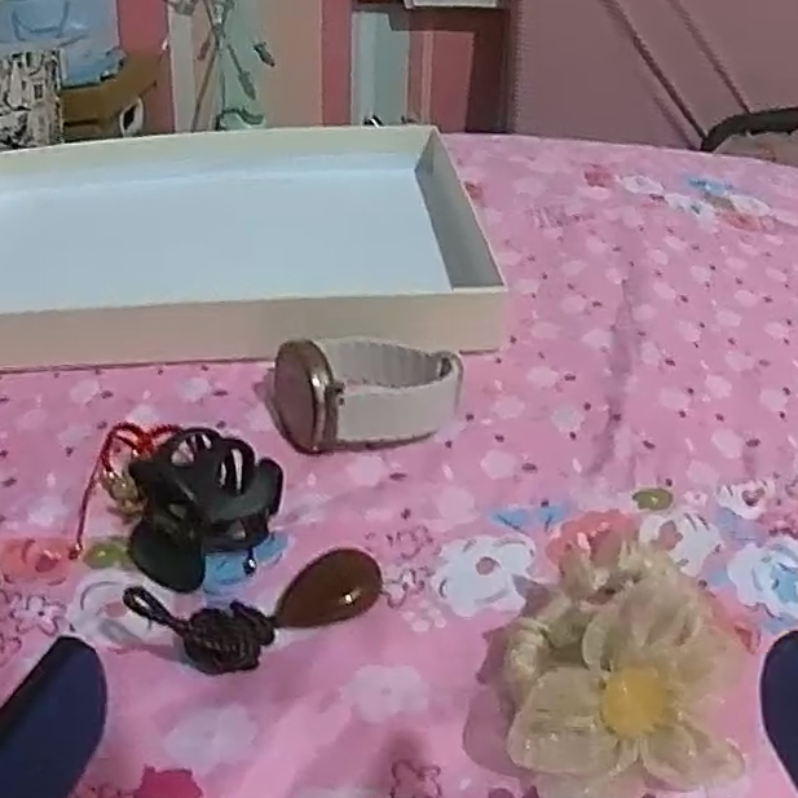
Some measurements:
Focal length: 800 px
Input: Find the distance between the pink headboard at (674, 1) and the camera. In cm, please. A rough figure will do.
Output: 105
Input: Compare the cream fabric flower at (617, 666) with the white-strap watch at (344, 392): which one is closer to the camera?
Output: cream fabric flower
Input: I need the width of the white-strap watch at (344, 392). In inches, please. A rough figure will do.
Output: 3
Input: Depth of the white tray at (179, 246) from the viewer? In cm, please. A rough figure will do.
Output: 45
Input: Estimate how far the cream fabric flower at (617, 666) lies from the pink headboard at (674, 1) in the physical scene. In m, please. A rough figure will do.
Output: 1.13
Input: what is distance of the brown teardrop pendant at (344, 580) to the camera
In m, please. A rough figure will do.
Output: 0.26
